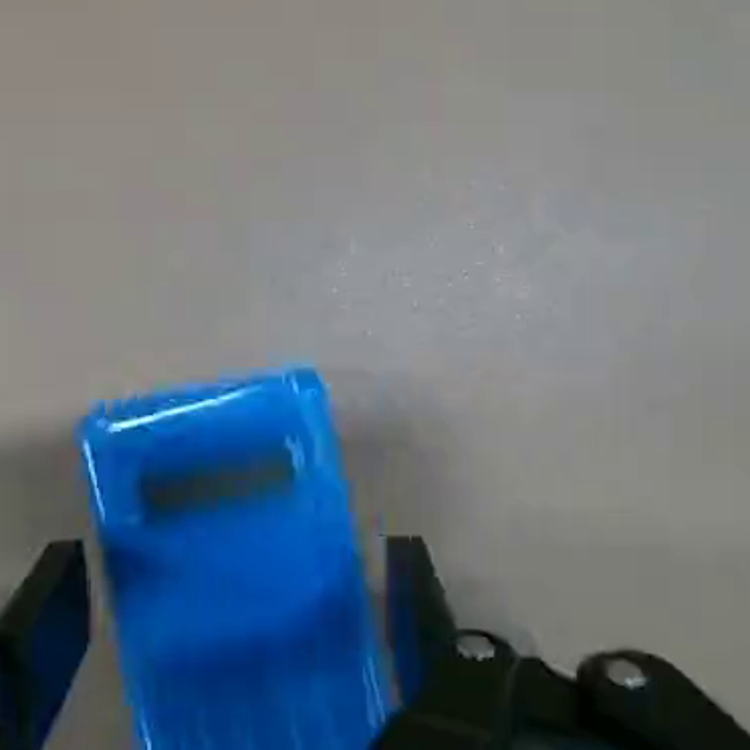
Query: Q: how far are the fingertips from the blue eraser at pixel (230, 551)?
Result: Approximately 0.6 cm
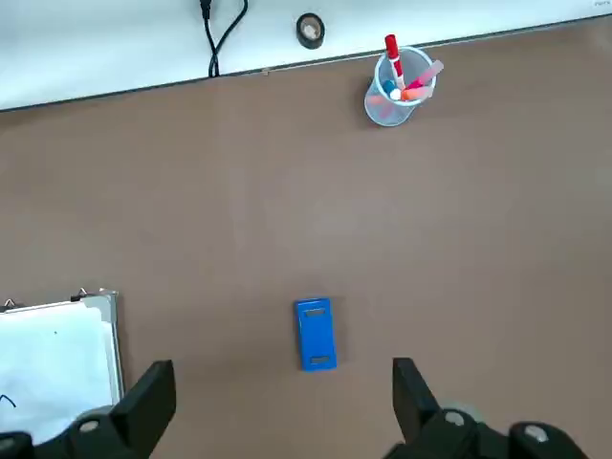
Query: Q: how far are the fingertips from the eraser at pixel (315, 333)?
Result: Approximately 42.6 cm
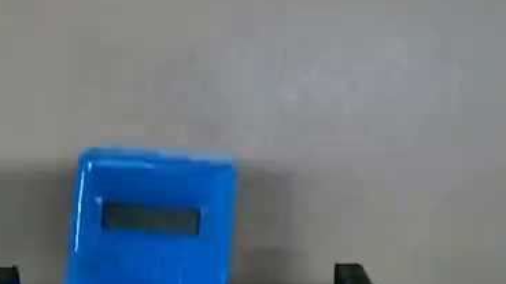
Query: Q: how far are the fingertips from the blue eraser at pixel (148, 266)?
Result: Approximately 1.1 cm
